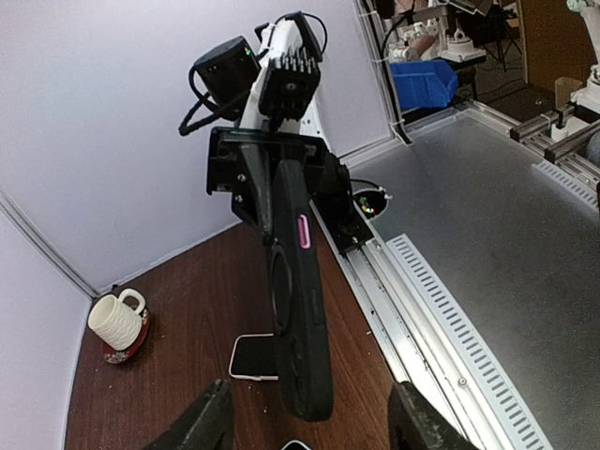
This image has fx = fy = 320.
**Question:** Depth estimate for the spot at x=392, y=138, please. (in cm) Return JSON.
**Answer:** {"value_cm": 77.7}

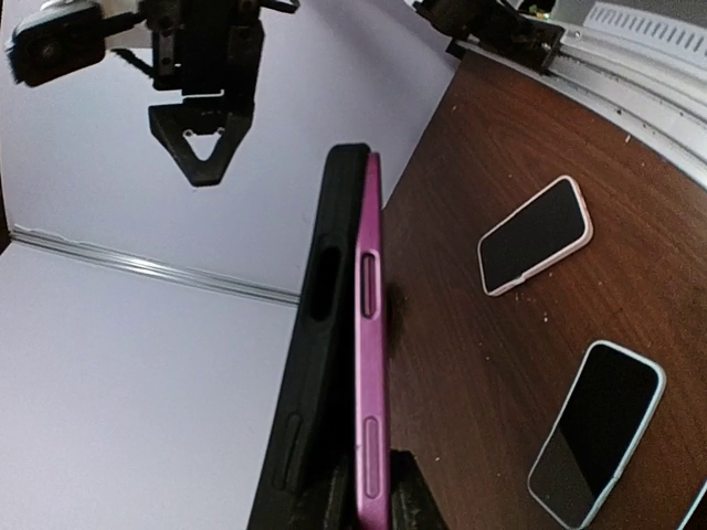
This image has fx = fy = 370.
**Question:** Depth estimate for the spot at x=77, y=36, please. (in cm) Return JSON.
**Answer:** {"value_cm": 12.1}

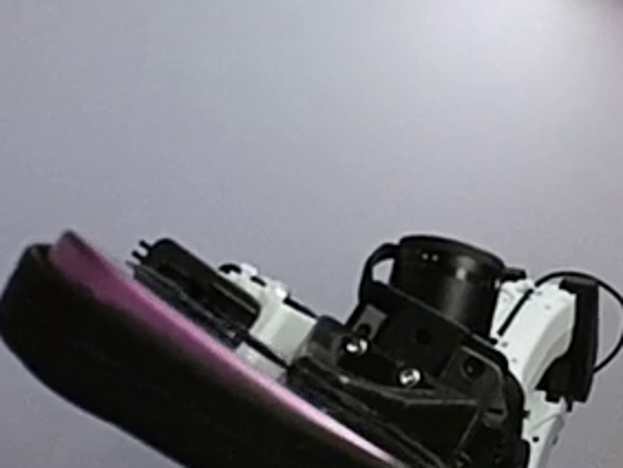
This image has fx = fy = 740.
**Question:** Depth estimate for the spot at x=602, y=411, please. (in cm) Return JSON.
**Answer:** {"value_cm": 75.3}

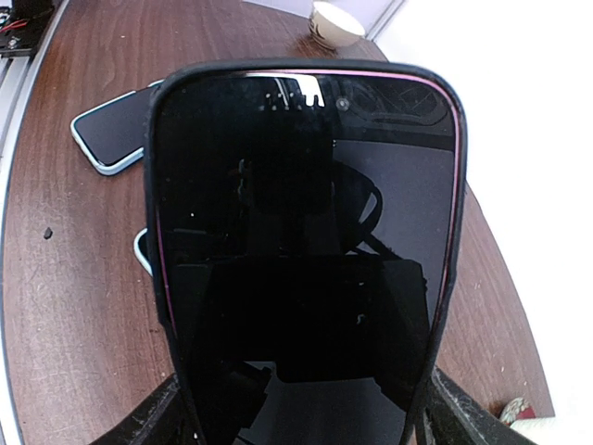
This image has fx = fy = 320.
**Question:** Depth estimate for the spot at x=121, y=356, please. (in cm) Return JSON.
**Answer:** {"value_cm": 18.3}

